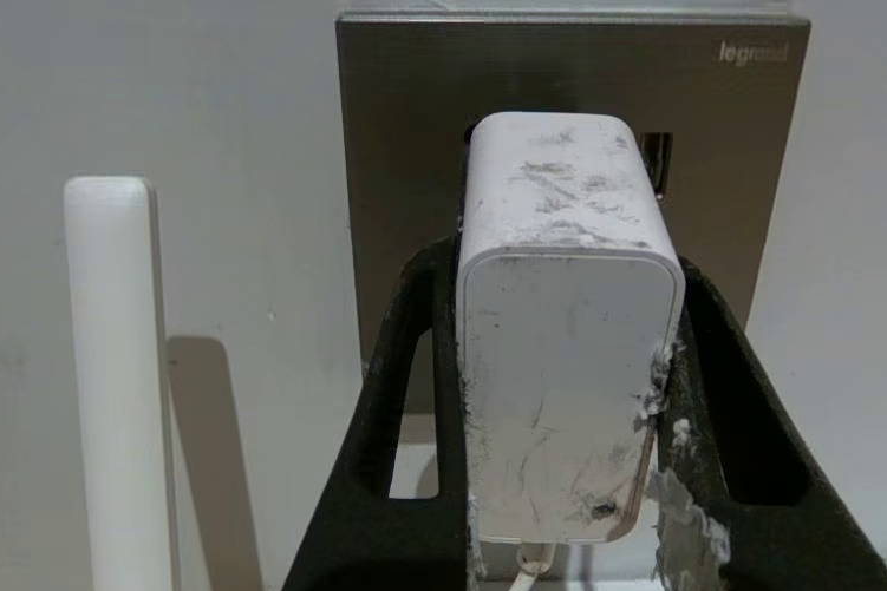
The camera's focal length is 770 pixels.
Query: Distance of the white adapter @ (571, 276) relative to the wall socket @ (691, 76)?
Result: About 6.1 cm
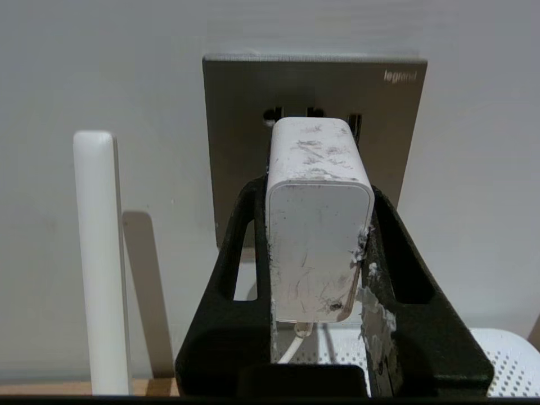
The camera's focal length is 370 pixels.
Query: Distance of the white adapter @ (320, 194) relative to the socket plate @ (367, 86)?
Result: About 6.1 cm
